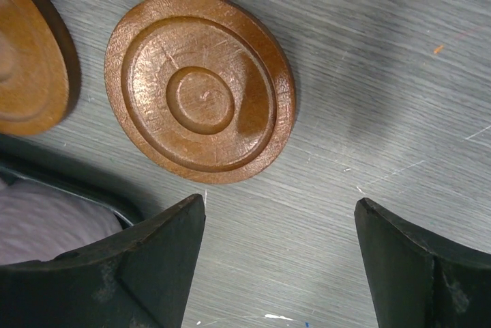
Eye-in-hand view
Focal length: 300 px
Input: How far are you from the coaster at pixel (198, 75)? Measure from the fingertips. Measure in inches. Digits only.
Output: 3.3
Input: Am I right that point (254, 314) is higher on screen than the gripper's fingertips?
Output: no
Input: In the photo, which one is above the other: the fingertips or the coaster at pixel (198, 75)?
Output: the coaster at pixel (198, 75)
